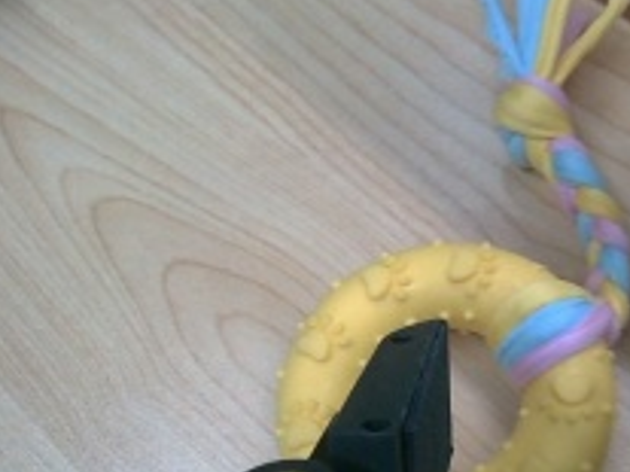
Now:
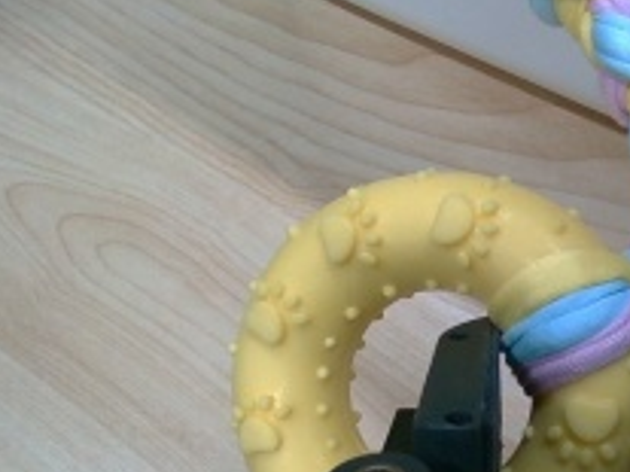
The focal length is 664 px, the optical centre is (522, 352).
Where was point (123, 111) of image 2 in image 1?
[265, 107]
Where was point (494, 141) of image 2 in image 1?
out of view
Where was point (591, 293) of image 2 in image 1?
moved
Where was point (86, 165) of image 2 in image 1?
[209, 185]
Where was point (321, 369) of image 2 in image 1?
moved
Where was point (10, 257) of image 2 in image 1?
[92, 313]
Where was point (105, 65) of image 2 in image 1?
[242, 32]
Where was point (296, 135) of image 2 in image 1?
[522, 187]
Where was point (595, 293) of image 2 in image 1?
moved
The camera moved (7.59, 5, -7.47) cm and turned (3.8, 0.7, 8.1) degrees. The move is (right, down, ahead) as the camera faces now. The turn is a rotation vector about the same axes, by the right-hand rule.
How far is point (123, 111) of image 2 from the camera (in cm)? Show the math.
Same point in image 1: (265, 107)
Lens distortion: small
With the camera's turn undone = (265, 107) rotated by (-3.8, -0.7, -8.1) degrees = (232, 193)
Disparity in x = 232 - 123 = 109 px
Pixels from centre = 232 - 522 = -290 px
Depth = (focal length * move right - pixels from centre * move ahead) / disparity = (664 * 7.59 - (-290) * (-7.47)) / 109 = (5039.76 - 2166.3) / 109 = 2873.46 / 109 = 26.4 cm
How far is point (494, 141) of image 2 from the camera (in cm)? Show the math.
Same point in image 1: out of view, so can't triangulate
Depth ≈ 23.3 cm
